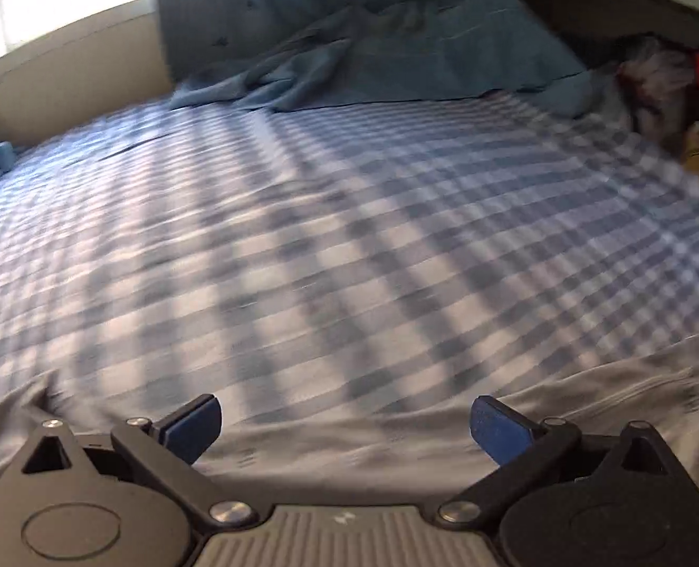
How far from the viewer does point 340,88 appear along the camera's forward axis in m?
0.707

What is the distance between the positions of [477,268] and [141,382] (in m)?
0.283

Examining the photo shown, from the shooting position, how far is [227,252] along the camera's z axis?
35.0 centimetres

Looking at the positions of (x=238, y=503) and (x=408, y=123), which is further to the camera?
(x=408, y=123)

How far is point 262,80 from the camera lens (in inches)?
28.19

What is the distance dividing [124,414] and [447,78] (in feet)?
2.766

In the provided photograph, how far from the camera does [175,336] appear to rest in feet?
0.907

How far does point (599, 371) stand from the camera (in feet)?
0.768

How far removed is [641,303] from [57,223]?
69.8 cm

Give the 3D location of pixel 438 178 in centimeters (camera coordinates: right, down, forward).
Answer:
(10.4, -12.5, 44.3)

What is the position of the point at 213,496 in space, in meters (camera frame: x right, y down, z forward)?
(-0.026, 0.041, 0.064)

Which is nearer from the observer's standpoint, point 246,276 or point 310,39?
point 246,276

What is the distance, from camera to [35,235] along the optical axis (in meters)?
0.415

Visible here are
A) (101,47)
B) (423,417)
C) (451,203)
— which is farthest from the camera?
(101,47)

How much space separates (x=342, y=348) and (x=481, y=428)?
15.1 cm

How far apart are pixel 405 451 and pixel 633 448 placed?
0.149 metres

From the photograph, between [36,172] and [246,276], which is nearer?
[246,276]

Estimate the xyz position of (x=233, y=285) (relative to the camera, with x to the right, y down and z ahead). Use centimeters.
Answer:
(-9.7, 0.1, 31.7)

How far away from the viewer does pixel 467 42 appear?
0.793 m

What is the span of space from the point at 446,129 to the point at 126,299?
0.505 meters

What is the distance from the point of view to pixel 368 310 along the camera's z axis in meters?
0.292

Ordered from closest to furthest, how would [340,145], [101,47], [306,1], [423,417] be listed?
[423,417] → [340,145] → [101,47] → [306,1]

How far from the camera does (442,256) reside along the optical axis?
0.335m
